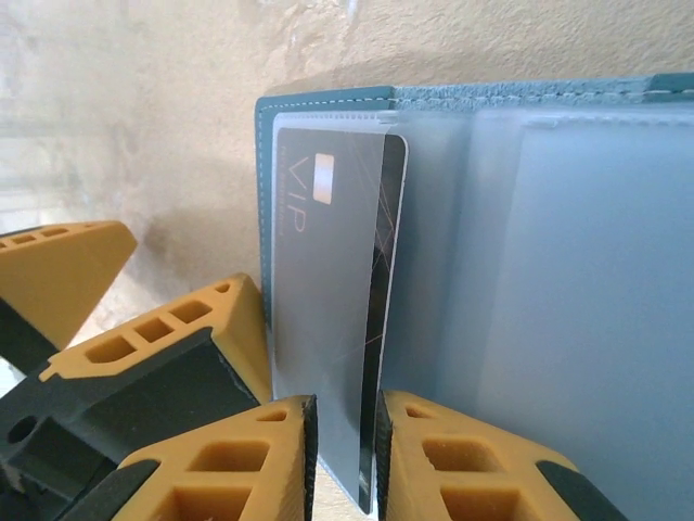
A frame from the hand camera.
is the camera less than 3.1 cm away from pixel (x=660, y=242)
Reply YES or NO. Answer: NO.
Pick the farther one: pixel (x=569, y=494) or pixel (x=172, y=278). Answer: Pixel (x=172, y=278), by depth.
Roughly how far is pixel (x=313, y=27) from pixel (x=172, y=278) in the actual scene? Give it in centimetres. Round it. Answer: Somewhere around 13 cm.
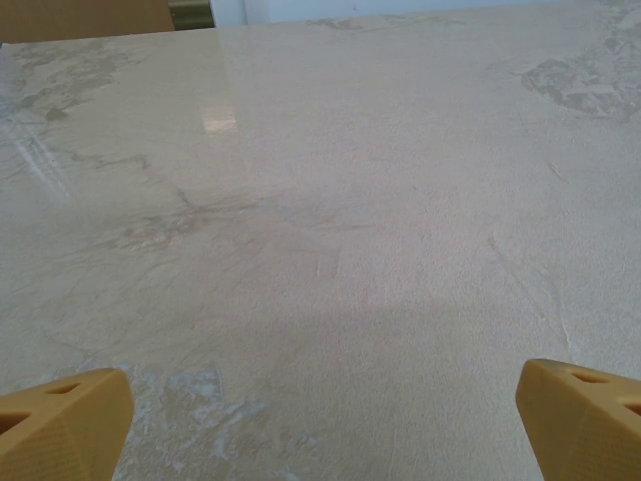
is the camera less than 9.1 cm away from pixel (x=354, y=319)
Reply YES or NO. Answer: NO.
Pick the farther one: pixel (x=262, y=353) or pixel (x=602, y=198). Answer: Pixel (x=602, y=198), by depth.
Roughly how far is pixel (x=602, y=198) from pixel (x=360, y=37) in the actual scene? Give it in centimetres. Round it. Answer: Somewhere around 25 cm.
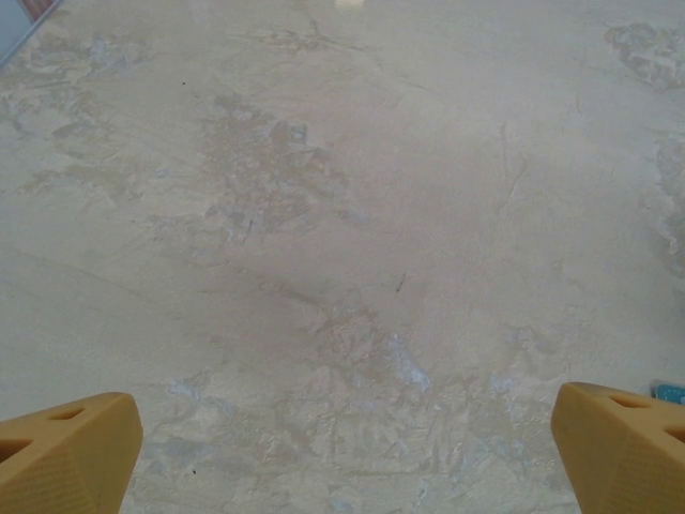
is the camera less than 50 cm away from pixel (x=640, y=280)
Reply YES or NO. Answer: YES.
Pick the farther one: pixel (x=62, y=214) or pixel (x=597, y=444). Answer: Pixel (x=62, y=214), by depth.
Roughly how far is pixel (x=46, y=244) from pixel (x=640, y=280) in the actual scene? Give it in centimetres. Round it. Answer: Somewhere around 38 cm.
